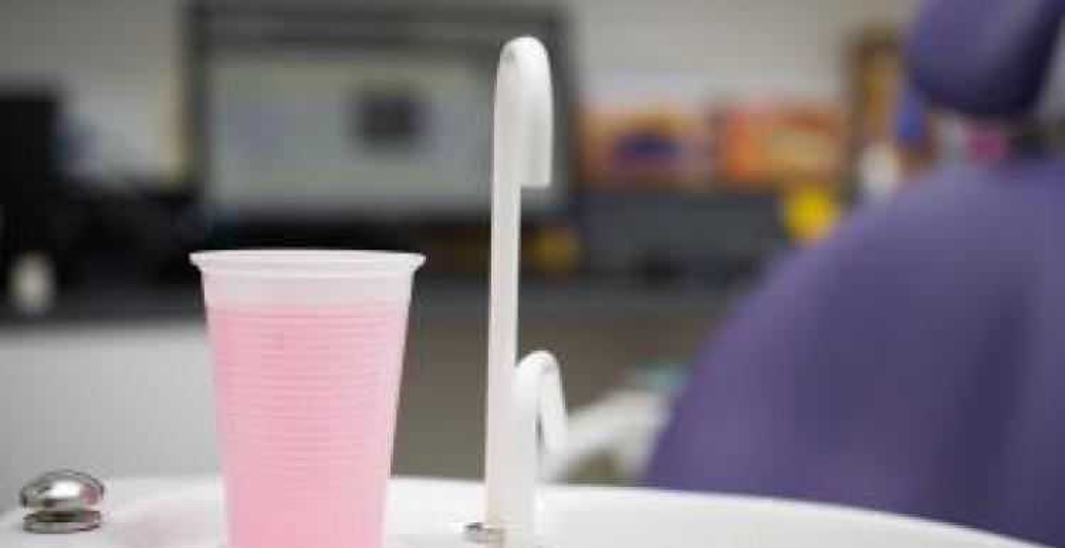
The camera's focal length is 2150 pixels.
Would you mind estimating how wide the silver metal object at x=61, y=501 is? approx. 2.6 centimetres
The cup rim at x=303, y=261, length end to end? approx. 7.1 centimetres
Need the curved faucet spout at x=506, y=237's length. approx. 15.7 centimetres
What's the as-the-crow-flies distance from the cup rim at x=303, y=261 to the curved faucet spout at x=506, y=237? approx. 7.4 centimetres
